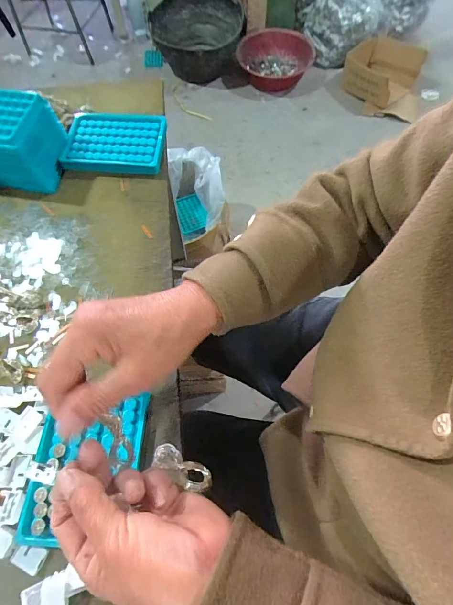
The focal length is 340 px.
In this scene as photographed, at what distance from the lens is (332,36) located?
1.528m

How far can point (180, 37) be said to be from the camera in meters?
1.693

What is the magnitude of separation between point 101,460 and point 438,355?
0.221 meters

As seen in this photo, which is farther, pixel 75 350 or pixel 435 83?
pixel 435 83

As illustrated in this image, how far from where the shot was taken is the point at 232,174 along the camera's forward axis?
1373 millimetres

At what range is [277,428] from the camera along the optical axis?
0.402m

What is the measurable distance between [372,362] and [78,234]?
36.2 cm

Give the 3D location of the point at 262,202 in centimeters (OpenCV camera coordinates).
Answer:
(14.2, -39.9, 136.4)

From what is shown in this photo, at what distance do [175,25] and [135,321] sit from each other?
194.9 centimetres

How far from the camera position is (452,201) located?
7.14 inches

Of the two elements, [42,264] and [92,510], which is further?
[42,264]

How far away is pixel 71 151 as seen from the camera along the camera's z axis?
45.7cm

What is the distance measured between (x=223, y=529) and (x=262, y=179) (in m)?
1.361

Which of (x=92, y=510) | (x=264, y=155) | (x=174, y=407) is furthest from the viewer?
(x=264, y=155)

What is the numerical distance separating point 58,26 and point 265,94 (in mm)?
1050

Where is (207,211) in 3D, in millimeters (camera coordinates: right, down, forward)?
(-57, -266, 1008)

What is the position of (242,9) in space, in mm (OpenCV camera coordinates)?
(66, -1249, 1462)

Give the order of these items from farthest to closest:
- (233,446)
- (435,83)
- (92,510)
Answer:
(435,83) → (233,446) → (92,510)

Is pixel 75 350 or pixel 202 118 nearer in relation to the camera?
pixel 75 350

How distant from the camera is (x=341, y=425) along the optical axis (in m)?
0.233

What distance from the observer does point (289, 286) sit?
0.920 ft

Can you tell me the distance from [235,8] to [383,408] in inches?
71.36

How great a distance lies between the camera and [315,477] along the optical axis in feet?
1.166
